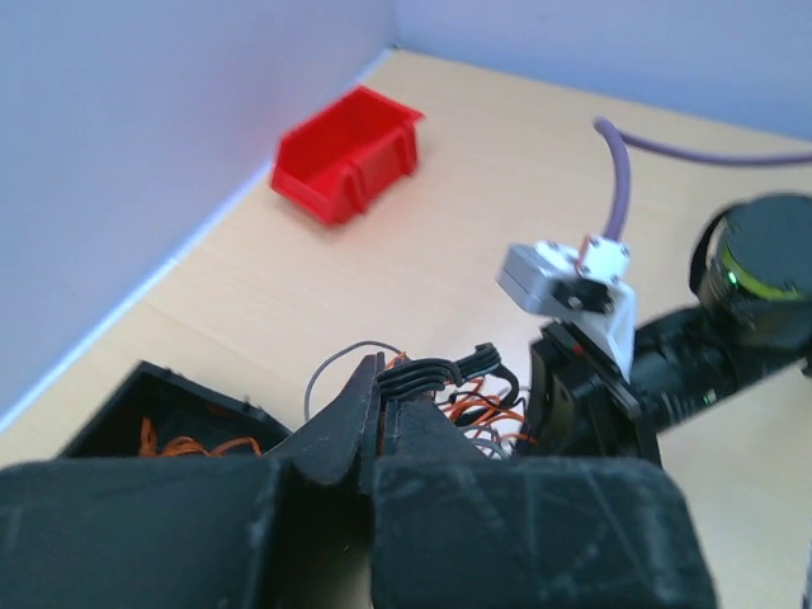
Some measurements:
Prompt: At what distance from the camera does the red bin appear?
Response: 683 mm

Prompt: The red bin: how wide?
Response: 188 mm

